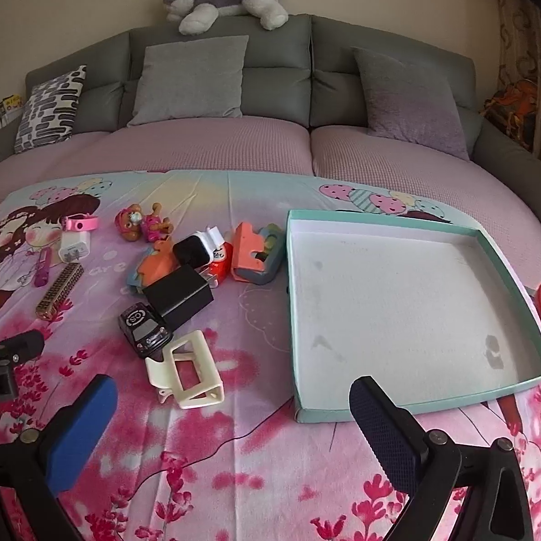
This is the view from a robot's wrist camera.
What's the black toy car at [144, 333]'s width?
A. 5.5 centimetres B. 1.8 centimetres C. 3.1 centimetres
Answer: C
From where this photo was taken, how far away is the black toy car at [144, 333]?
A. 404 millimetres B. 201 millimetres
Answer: B
